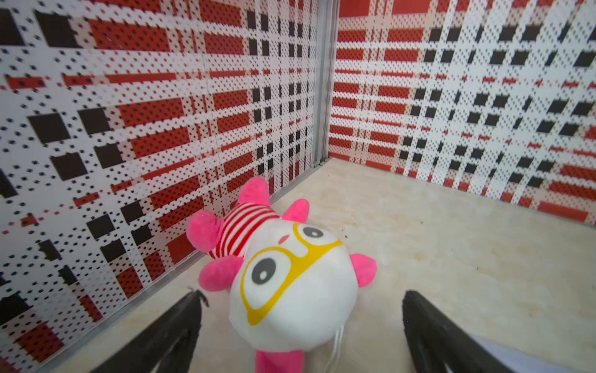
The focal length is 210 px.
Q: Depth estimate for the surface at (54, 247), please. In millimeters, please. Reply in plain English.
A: Along the camera's viewing axis, the surface at (54, 247) is 203 millimeters out.
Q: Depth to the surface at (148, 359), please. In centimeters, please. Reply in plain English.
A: The surface at (148, 359) lies at roughly 6.2 centimeters from the camera.
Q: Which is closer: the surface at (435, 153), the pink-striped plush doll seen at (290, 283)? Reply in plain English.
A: Depth-wise, of the surface at (435, 153) and the pink-striped plush doll seen at (290, 283), the nearer is the pink-striped plush doll seen at (290, 283).
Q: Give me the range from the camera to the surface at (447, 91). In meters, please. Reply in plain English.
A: Looking through the camera, the surface at (447, 91) is about 0.438 meters away.
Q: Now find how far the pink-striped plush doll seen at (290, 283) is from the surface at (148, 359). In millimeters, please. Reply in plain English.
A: A string stretched from the surface at (148, 359) to the pink-striped plush doll seen at (290, 283) would measure 108 millimeters.
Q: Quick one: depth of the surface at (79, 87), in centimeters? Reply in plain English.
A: Along the camera's viewing axis, the surface at (79, 87) is 19.0 centimeters out.
